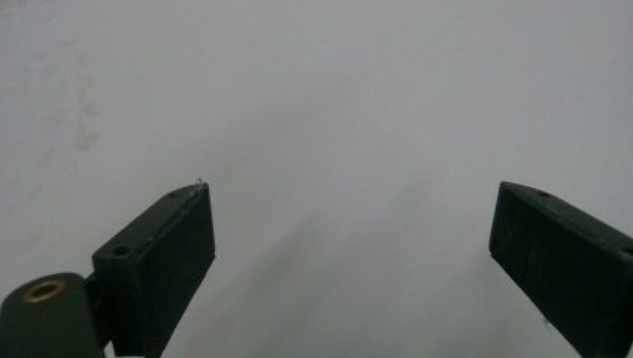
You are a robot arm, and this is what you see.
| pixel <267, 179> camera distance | 15.0 cm |
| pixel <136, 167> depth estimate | 16.0 cm |
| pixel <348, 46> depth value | 18.6 cm |
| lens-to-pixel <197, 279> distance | 8.6 cm |
